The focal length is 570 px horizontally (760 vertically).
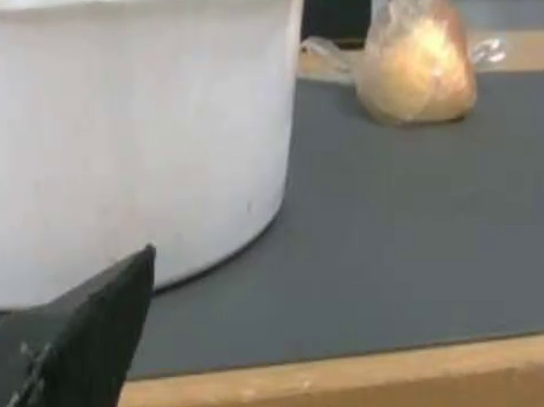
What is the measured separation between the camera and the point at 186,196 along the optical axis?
234 millimetres

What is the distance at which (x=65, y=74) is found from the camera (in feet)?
0.645

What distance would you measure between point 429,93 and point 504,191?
4.12 inches

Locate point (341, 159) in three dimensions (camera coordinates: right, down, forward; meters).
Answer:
(0.047, -0.021, 0.372)

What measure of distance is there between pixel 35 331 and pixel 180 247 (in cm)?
14.3

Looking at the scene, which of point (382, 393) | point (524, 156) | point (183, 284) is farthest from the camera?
point (524, 156)

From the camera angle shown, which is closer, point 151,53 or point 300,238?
point 151,53

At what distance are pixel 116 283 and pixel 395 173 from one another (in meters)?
0.258

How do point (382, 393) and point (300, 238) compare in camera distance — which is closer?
point (382, 393)

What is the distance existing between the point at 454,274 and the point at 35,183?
172 millimetres

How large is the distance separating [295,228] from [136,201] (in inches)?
3.69

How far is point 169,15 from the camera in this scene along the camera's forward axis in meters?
0.202

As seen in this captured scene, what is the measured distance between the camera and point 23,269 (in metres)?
0.224

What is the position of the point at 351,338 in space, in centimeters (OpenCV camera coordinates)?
(3.1, 3.9, 21.3)

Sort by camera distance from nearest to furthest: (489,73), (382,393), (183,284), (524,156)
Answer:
(382,393) < (183,284) < (524,156) < (489,73)

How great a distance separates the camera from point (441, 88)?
40.4 cm

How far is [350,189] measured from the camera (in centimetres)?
33.0

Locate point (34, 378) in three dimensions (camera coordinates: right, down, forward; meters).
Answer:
(-0.036, 0.020, 0.088)

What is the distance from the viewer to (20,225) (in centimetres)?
21.6

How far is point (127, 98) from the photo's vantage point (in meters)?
0.207

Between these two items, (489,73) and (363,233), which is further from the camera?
(489,73)

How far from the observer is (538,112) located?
17.61 inches

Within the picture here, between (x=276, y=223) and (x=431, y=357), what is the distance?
0.115 metres
